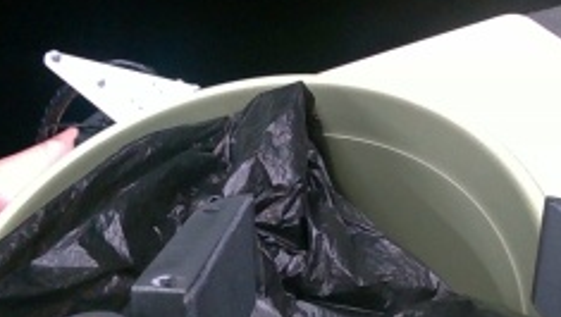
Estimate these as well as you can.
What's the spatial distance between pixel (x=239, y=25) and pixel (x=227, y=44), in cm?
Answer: 5.3 centimeters.
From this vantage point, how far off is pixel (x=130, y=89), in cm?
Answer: 36.4 centimeters.
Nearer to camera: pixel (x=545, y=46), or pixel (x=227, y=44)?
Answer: Pixel (x=545, y=46).
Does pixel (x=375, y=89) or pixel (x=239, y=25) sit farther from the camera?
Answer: Pixel (x=239, y=25).
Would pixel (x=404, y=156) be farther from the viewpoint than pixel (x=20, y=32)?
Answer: No.
